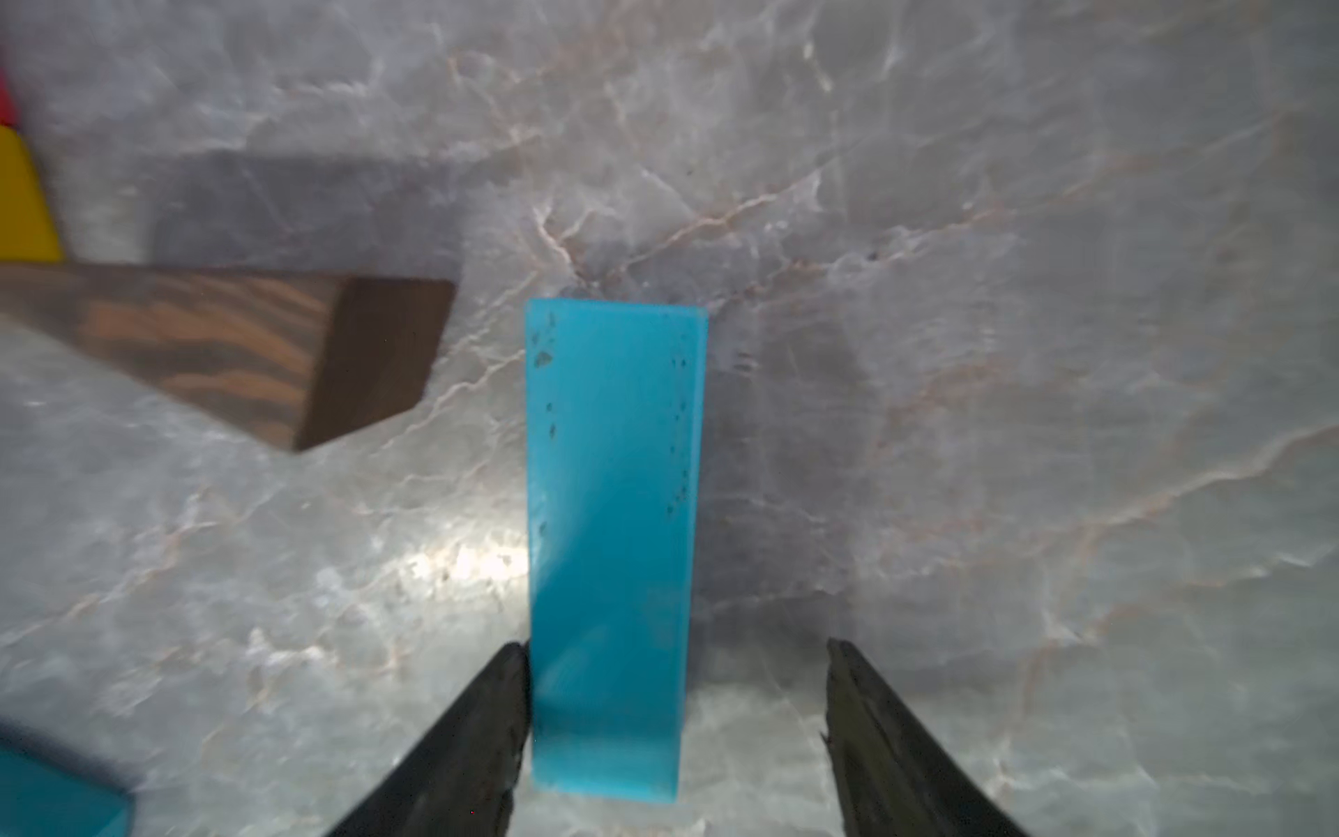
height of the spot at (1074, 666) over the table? about 0 centimeters
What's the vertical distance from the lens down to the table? about 9 centimeters
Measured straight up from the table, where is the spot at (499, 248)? about 0 centimeters
